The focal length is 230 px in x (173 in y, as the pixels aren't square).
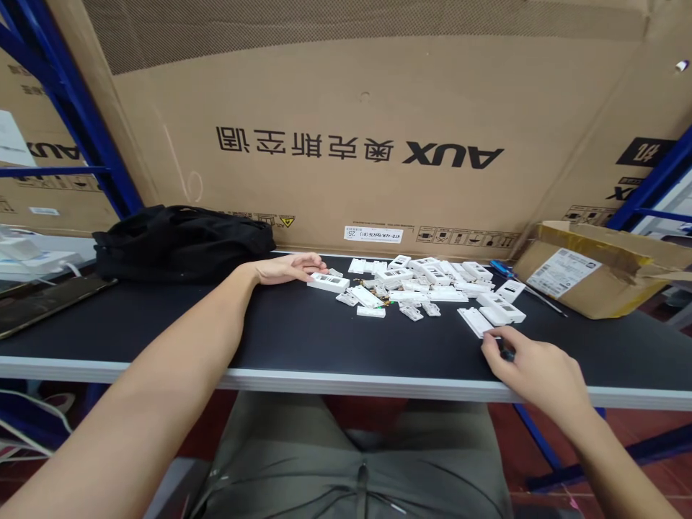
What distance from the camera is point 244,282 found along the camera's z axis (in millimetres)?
375

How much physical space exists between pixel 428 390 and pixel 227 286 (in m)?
0.326

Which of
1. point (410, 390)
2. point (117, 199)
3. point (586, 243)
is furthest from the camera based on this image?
point (117, 199)

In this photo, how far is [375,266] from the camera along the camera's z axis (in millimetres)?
545

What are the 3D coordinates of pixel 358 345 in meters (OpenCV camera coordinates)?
(0.017, 0.157, 0.317)

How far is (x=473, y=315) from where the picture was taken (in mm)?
390

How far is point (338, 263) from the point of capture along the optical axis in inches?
21.54

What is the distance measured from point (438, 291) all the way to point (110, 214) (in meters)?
0.803

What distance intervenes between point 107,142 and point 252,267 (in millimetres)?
440

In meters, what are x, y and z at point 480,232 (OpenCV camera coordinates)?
(0.332, -0.089, 0.554)

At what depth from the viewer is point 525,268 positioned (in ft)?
1.704

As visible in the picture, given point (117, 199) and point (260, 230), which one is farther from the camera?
point (117, 199)

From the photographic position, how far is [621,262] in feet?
1.173

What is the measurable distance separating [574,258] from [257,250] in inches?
24.10

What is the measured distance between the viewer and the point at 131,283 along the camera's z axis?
447 millimetres

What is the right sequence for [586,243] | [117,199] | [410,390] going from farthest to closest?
[117,199]
[586,243]
[410,390]

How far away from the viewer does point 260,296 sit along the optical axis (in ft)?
1.363

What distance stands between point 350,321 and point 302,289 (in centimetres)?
13.4

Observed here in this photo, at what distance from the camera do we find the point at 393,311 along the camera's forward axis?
1.270ft

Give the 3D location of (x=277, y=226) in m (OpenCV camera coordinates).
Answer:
(-0.168, -0.108, 0.569)

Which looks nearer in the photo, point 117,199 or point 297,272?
point 297,272

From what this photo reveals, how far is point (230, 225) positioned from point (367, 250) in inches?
13.09

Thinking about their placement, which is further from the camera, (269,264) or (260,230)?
(260,230)
